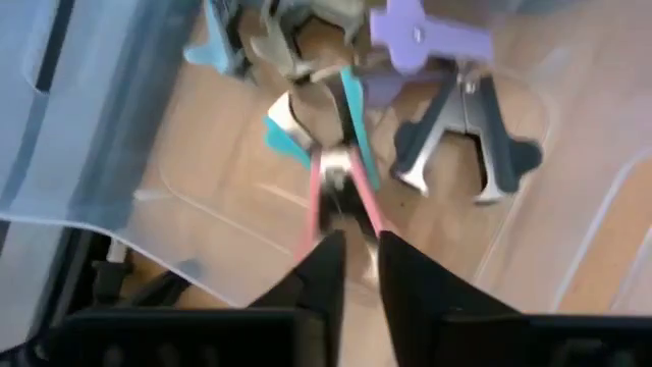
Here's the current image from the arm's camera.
Tell me how far it is between the pink staple remover at (336, 190) and pixel (500, 34). In cm, please. Roughly is fine. Don't use digits. ten centimetres
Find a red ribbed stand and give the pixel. not in the image
Could you work out the distance between pixel (134, 189) and pixel (83, 269)? In cm, please. Roughly is fine. Don't use digits. five centimetres
